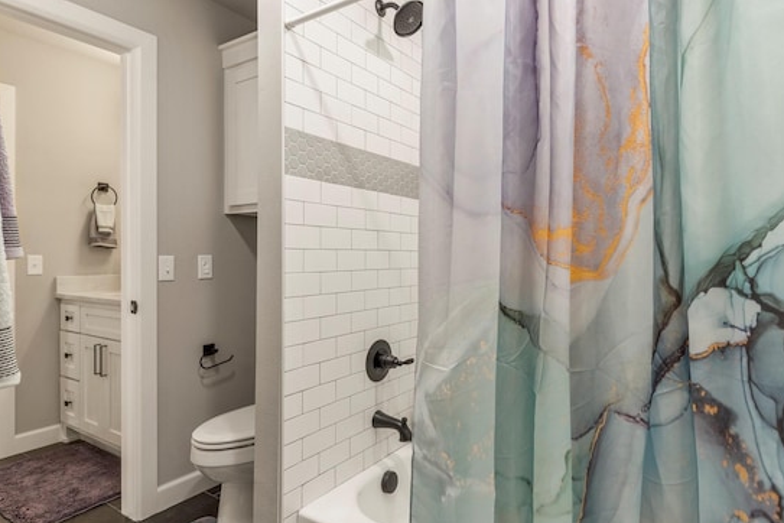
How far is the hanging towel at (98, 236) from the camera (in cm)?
312.9
